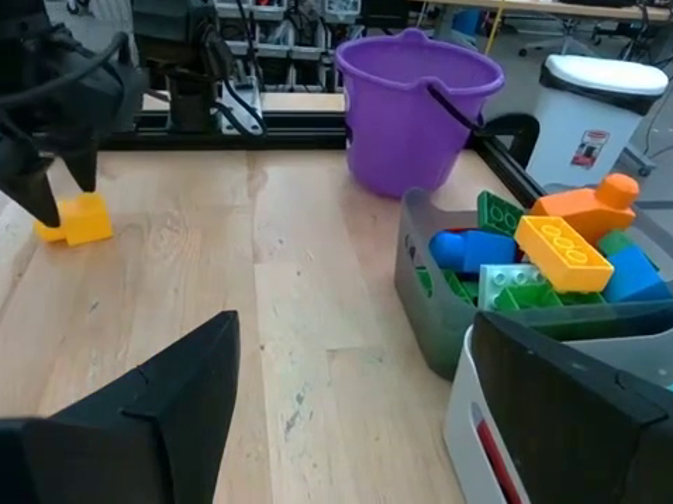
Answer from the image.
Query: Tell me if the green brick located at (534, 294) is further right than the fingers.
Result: yes
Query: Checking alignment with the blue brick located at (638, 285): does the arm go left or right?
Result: Right, that's it.
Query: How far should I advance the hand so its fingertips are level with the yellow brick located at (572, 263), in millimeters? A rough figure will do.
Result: Roughly 164 mm ahead of the tips.
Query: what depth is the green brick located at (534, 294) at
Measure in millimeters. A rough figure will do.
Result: Depth: 293 mm.
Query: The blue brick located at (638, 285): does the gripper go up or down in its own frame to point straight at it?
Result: To aim directly at the blue brick located at (638, 285), the end effector must shift, in its own frame, down.
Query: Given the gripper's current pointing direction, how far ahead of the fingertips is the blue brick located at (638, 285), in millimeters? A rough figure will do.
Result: 163 mm forward.
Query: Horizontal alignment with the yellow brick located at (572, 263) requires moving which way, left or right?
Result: It's right for the yellow brick located at (572, 263).
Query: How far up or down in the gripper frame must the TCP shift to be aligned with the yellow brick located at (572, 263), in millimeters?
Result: It's 49 mm down.
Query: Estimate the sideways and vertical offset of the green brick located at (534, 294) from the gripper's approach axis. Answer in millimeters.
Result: Move the gripper 129 mm right and 72 mm down.
